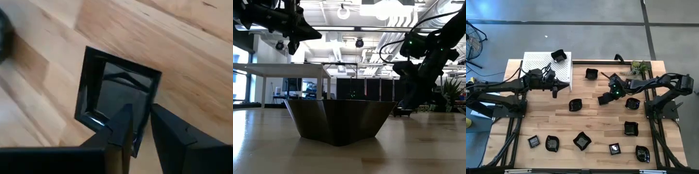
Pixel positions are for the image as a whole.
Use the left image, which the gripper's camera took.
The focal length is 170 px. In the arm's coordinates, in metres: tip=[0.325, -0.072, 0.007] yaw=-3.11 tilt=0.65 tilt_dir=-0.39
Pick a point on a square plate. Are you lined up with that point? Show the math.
Square plate: at (116, 104)
Spot straight below the gripper: (153, 105)
Offset right in the image: about -0.027 m
Offset up in the image: about -0.002 m
Image right, in the arm's axes = (cos(yaw), sin(yaw)) = (cos(-3.11), sin(-3.11)) = (-1.000, -0.032)
Image up, in the arm's axes = (-sin(yaw), cos(yaw)) = (0.032, -1.000)
Move = offset right * image right + offset up * image up = -0.027 * (-1.000, -0.032) + (-0.002) * (0.032, -1.000) = (0.027, 0.003) m
Target = tip + move = (0.325, -0.072) + (0.027, 0.003) = (0.352, -0.069) m
Distance to move = sqrt(0.027^2 + 0.003^2) = 0.027 m
Lined up (within 0.02 m)? 0.027 >= 0.02, so no
